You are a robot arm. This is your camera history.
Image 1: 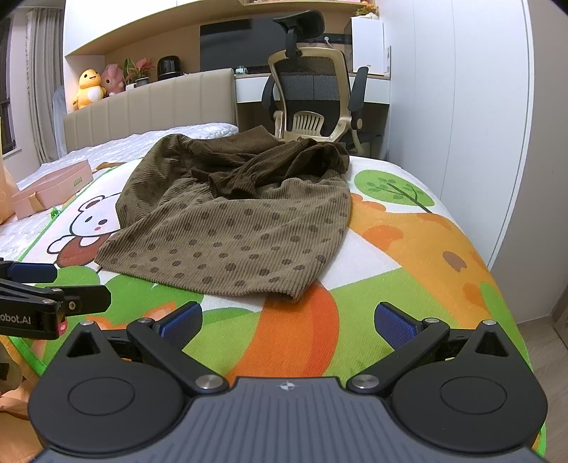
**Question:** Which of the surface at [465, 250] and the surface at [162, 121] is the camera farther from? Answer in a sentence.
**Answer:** Depth comparison of the surface at [465, 250] and the surface at [162, 121]: the farther is the surface at [162, 121].

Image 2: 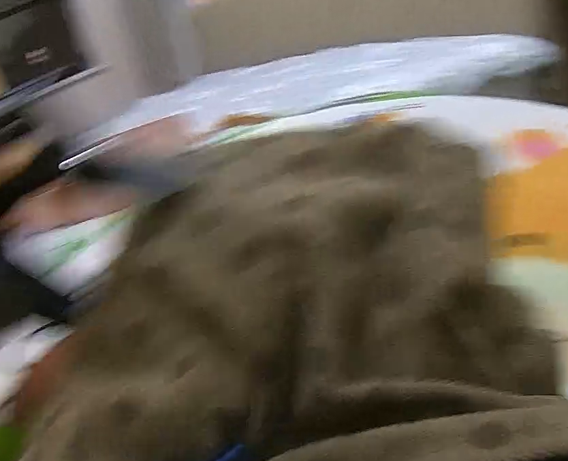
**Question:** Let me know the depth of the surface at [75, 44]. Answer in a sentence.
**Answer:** The camera is separated from the surface at [75, 44] by 263.7 cm.

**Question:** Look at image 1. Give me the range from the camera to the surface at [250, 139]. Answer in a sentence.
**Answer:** The camera is separated from the surface at [250, 139] by 44.7 cm.

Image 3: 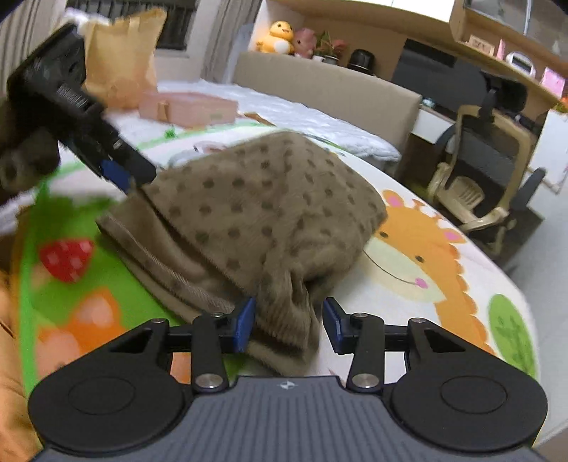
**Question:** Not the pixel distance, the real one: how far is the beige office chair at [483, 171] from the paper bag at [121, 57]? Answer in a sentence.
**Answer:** The 3D distance between the beige office chair at [483, 171] and the paper bag at [121, 57] comes to 154.6 cm.

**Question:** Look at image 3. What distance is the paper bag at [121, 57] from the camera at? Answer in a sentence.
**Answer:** The distance between the camera and the paper bag at [121, 57] comes out to 43.6 cm.

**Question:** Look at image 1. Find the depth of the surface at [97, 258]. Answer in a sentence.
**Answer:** The surface at [97, 258] is at a depth of 23.8 cm.

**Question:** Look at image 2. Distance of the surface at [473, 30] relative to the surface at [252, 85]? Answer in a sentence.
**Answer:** distance from the surface at [252, 85] to the surface at [473, 30] is roughly 62.0 cm

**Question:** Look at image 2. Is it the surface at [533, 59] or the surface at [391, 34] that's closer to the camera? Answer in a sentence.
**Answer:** Of the surface at [533, 59] and the surface at [391, 34], nearest the camera position is the surface at [533, 59].

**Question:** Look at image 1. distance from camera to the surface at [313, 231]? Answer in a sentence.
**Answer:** The camera depth at the surface at [313, 231] is 28.2 cm.

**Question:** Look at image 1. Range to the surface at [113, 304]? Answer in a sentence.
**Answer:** The camera is separated from the surface at [113, 304] by 19.8 cm.

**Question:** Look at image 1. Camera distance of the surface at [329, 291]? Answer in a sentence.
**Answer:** The surface at [329, 291] appears at a camera distance of 21.4 cm.

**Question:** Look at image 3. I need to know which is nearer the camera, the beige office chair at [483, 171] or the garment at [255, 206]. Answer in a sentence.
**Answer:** The beige office chair at [483, 171] and the garment at [255, 206] differ in depth, and the closer of them is the garment.

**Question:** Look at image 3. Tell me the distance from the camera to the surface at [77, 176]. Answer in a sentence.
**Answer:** Relative to the camera, the surface at [77, 176] sits at a depth of 26.3 cm.

